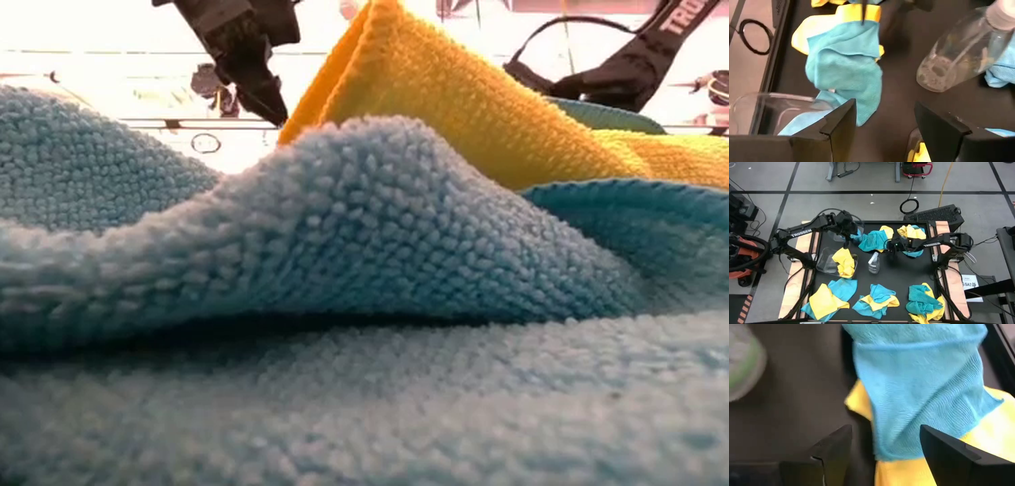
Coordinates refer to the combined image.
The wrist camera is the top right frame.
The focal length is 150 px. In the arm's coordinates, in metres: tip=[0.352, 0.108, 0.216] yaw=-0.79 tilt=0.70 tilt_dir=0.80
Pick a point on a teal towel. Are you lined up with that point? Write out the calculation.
Teal towel: at (796, 123)
Where the gripper would land if lowered straight down: (879, 126)
Gap right in the image ~ -0.126 m
Gap up in the image ~ -0.003 m
Image right, in the arm's axes = (cos(yaw), sin(yaw)) = (cos(-0.79), sin(-0.79)) = (0.704, -0.710)
Image up, in the arm's axes = (-sin(yaw), cos(yaw)) = (0.710, 0.704)
Move = gap right * image right + gap up * image up = -0.126 * (0.704, -0.710) + (-0.003) * (0.710, 0.704) = (-0.091, 0.087) m
Target = tip + move = (0.352, 0.108) + (-0.091, 0.087) = (0.261, 0.195) m
Length of the move = sqrt((-0.091)**2 + 0.087**2) = 0.126 m
Lined up (within 0.02 m)? 0.126 >= 0.02, so no
